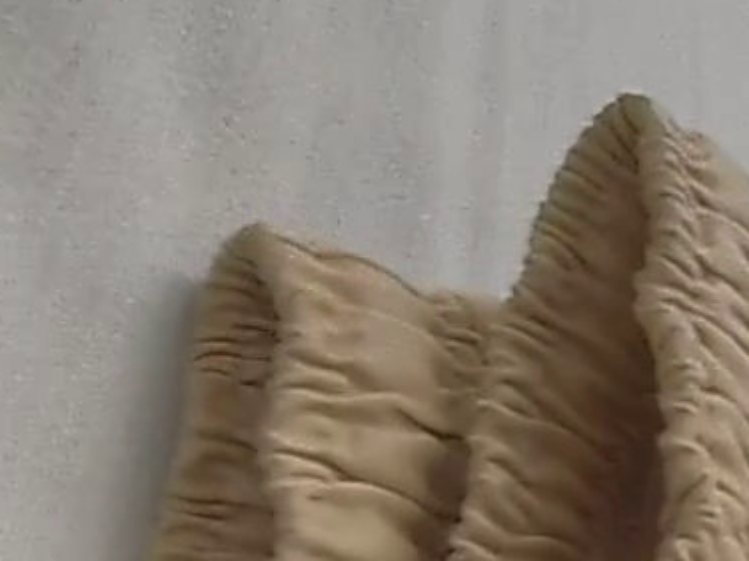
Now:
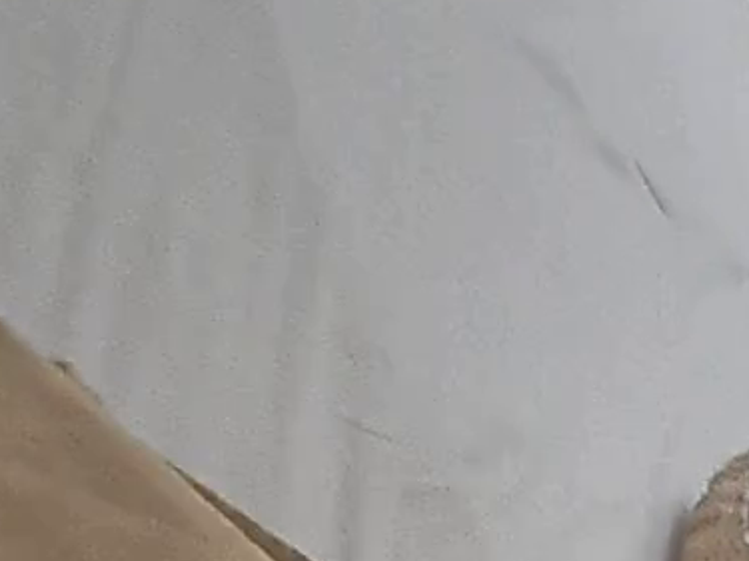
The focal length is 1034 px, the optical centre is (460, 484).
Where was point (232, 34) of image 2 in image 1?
[727, 96]
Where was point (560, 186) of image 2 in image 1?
out of view
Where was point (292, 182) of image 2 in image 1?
out of view
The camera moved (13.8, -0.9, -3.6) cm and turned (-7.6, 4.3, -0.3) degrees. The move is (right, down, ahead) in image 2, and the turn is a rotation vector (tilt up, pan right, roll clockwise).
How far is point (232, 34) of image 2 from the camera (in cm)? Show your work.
In image 1: (727, 96)
Lens distortion: too large to triangulate
Depth ~ 32.8 cm
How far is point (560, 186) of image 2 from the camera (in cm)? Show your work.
In image 1: out of view, so can't triangulate
Depth ~ 56.1 cm
